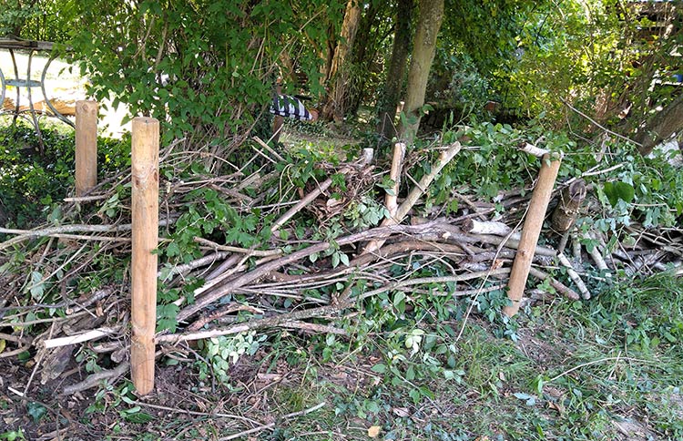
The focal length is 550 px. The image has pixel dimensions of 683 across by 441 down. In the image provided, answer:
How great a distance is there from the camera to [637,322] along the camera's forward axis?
423cm

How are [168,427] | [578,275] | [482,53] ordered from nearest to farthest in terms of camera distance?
[168,427], [578,275], [482,53]

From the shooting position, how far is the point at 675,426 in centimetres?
322

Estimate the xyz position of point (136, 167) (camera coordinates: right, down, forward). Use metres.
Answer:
(-0.92, -0.24, 2.49)

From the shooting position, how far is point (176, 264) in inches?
117

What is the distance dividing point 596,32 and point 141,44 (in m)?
4.46

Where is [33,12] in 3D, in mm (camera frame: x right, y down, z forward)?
(-3238, -2186, 5824)

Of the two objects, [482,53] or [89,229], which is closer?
[89,229]

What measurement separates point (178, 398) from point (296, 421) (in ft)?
2.08

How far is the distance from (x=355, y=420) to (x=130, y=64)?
293cm

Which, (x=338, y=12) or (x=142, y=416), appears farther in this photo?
(x=338, y=12)

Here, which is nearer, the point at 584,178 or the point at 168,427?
the point at 168,427

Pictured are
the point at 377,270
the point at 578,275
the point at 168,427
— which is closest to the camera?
the point at 168,427

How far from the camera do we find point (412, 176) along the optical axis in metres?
3.65

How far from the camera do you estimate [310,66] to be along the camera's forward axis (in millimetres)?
4062

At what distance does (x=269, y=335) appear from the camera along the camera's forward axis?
133 inches

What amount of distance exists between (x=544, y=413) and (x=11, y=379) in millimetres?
2907

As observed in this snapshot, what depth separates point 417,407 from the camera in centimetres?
312

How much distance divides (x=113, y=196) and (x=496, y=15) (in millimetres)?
5423

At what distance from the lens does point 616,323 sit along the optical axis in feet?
13.6

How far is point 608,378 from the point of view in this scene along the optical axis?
3580 millimetres

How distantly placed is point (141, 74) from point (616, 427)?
3.78 metres

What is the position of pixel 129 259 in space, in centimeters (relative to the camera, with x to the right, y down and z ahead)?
(-116, 21, 303)
